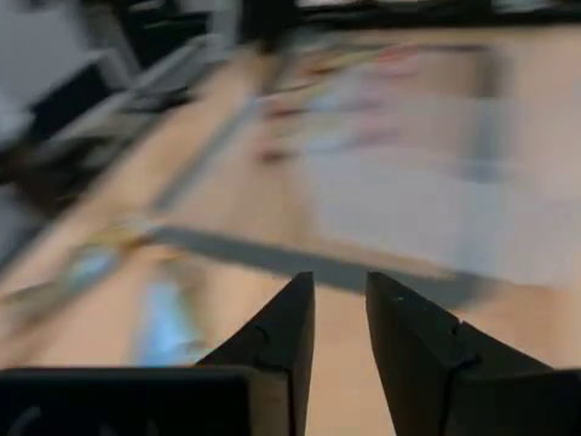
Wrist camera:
Of the spot at pixel [256, 102] and the spot at pixel [271, 294], the one with the larger depth is the spot at pixel [256, 102].
In camera coordinates, the spot at pixel [437, 263] has a depth of 27.0 cm.
Of the two, the spot at pixel [413, 395] and the spot at pixel [570, 35], the one nearest the camera is the spot at pixel [413, 395].
When the spot at pixel [331, 244] and the spot at pixel [508, 267] are compared by distance to the camera, the closer is the spot at pixel [508, 267].
